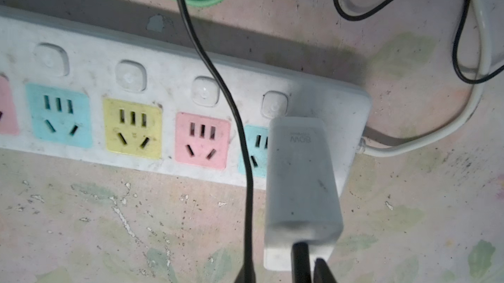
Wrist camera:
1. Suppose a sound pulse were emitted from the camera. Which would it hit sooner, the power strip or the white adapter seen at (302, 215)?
The white adapter.
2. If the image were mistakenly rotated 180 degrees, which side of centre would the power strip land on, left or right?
Right.
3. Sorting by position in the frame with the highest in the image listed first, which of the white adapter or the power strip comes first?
The power strip.
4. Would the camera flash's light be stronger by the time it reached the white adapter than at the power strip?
Yes.
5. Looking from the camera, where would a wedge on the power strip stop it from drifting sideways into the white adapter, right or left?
Right.
